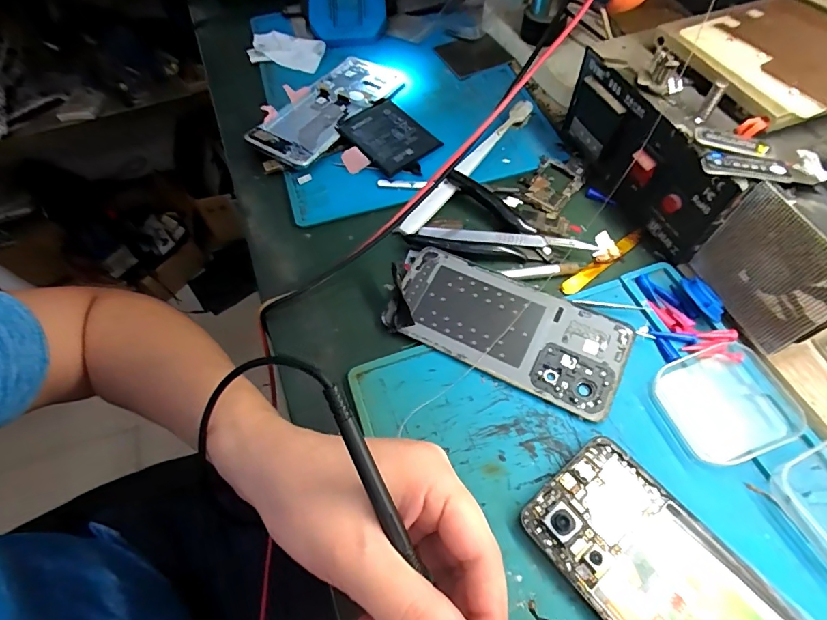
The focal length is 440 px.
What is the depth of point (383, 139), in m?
0.40
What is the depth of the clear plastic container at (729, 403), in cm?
27.0
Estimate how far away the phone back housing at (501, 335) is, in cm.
30.1
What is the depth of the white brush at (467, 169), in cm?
38.2
